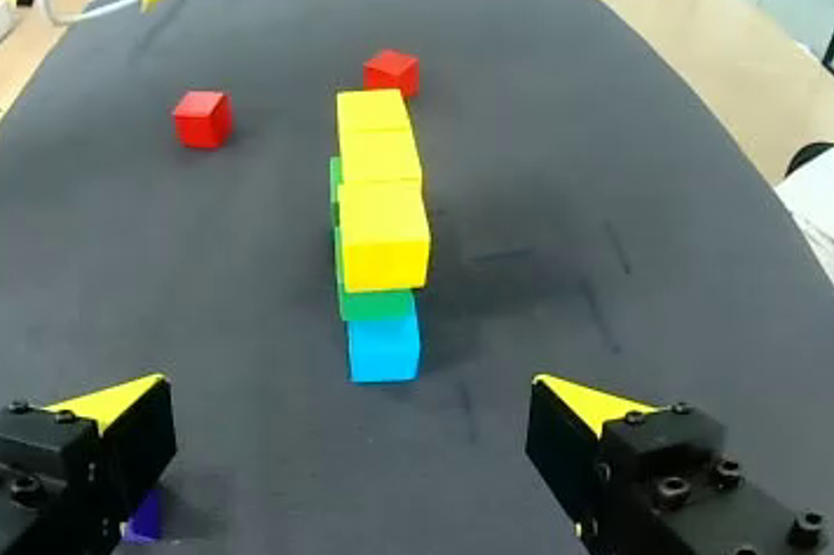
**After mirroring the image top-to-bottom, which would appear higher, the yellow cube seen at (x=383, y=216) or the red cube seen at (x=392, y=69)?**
the yellow cube

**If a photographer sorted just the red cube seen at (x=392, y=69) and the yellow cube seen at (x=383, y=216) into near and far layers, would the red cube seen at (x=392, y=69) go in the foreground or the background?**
the background

